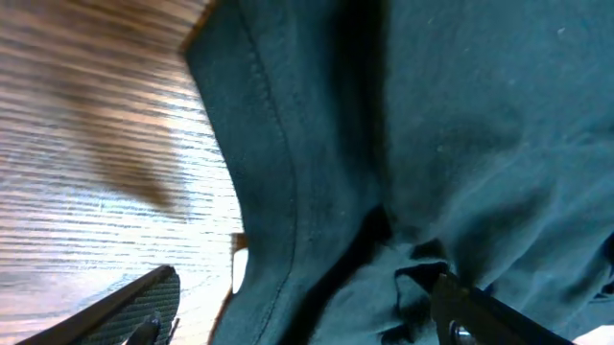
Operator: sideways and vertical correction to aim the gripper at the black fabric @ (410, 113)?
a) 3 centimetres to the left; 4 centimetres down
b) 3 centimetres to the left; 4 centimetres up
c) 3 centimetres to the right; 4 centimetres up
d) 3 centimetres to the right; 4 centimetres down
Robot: c
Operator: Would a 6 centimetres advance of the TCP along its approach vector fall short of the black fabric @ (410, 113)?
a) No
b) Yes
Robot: a
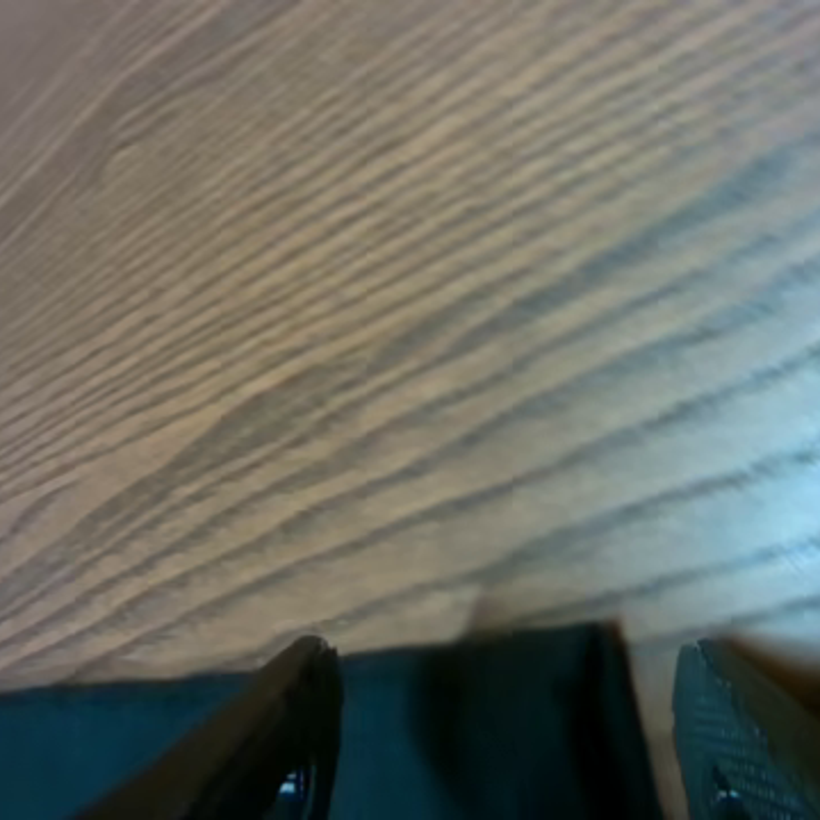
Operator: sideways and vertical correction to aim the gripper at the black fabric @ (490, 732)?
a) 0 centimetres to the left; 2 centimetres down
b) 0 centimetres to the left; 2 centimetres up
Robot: a
